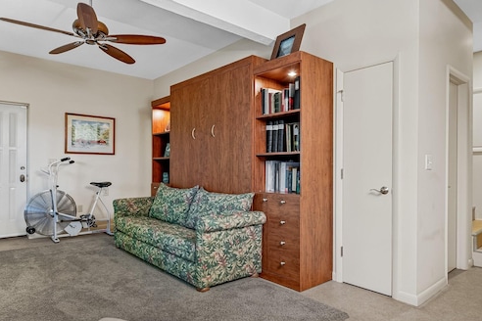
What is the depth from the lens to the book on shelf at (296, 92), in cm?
297.1
